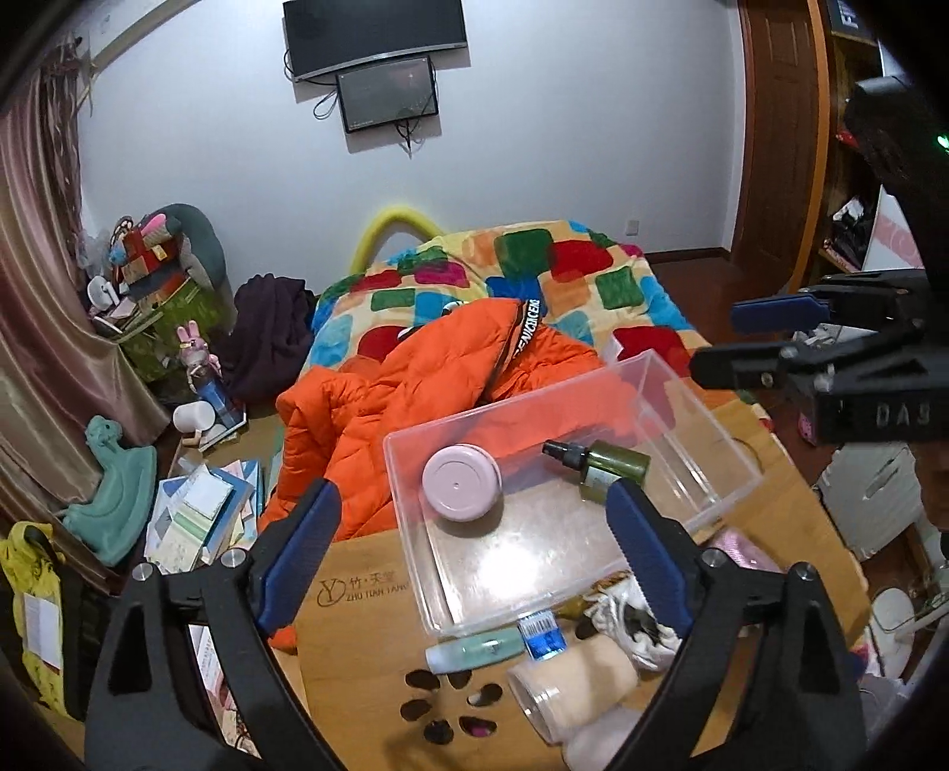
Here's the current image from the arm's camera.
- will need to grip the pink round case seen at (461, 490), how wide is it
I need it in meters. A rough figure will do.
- About 0.06 m, judging by the image.
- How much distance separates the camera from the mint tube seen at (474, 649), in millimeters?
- 208 mm.
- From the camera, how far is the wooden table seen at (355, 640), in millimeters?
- Close to 226 mm.
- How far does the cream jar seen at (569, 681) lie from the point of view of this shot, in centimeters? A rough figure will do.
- 15 cm, roughly.
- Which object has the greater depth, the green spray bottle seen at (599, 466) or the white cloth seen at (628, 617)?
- The green spray bottle is farther.
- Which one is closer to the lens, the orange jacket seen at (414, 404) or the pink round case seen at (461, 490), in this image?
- Should be the pink round case.
